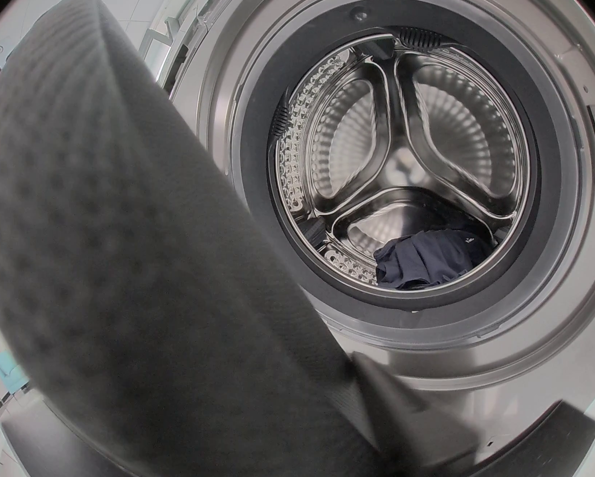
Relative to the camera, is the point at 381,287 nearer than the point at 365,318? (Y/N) N
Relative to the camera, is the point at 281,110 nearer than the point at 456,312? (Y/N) N
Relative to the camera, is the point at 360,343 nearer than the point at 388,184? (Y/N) Y
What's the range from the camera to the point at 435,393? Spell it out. fourteen centimetres
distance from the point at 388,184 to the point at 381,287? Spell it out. twenty-four centimetres
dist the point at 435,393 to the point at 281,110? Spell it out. thirty-seven centimetres
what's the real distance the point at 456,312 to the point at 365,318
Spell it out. nine centimetres
